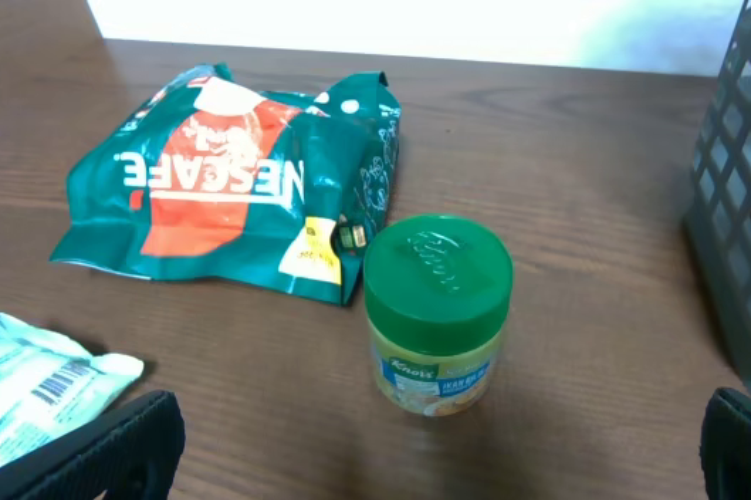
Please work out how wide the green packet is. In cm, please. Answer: 12.3
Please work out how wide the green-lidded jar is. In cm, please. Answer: 5.8
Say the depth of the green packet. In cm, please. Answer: 29.2
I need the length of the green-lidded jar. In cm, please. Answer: 9.9
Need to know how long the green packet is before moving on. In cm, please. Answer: 19.7
